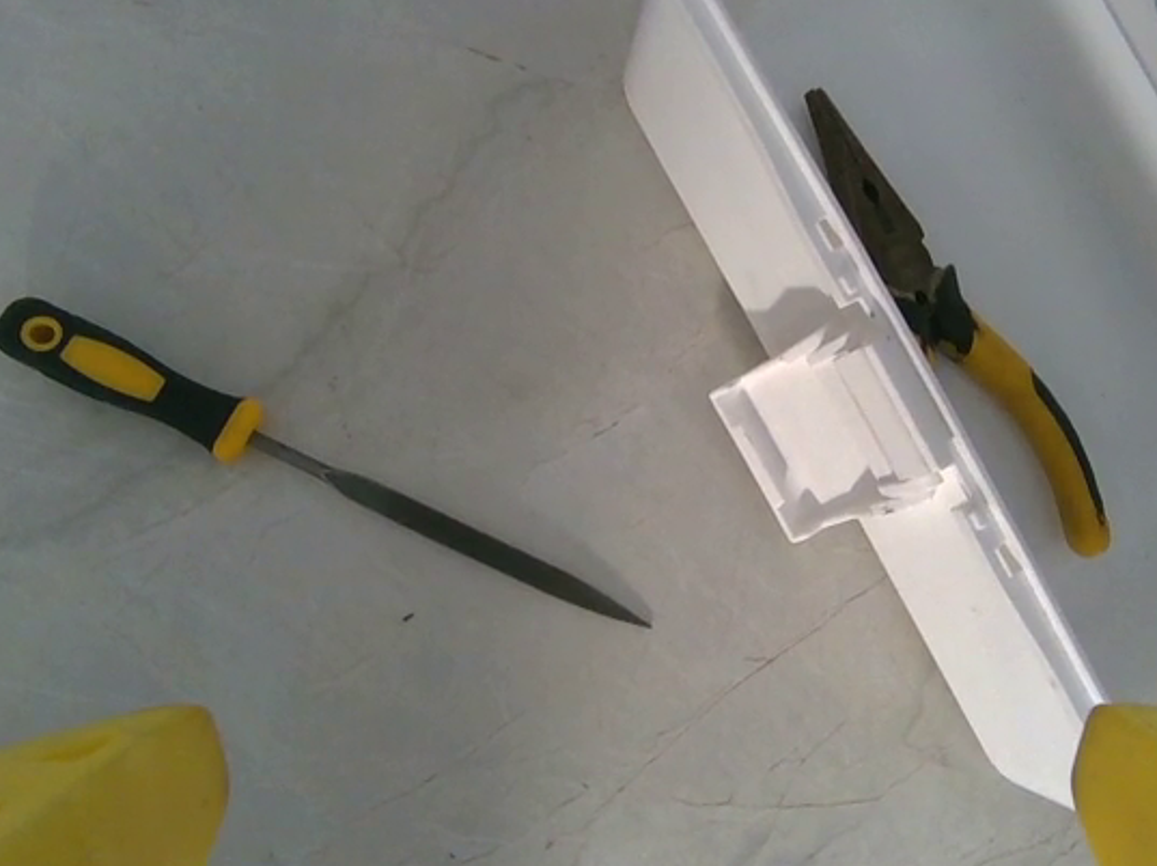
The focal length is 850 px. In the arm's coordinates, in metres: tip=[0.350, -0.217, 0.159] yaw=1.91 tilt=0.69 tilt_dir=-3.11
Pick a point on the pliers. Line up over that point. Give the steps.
Pliers: pixel (925, 289)
Going straight down, the gripper lands at: (518, 667)
Offset right in the image ≈ 0.117 m
Offset up in the image ≈ 0.108 m
Image right, in the arm's axes = (cos(yaw), sin(yaw)) = (cos(1.91), sin(1.91)) = (-0.333, 0.943)
Image up, in the arm's axes = (-sin(yaw), cos(yaw)) = (-0.943, -0.333)
Move = offset right * image right + offset up * image up = 0.117 * (-0.333, 0.943) + 0.108 * (-0.943, -0.333) = (-0.141, 0.074) m
New position = tip + move = (0.350, -0.217) + (-0.141, 0.074) = (0.209, -0.143) m
Distance to move = sqrt((-0.141)^2 + 0.074^2) = 0.159 m
Lined up already (within 0.02 m)? 0.159 >= 0.02, so no
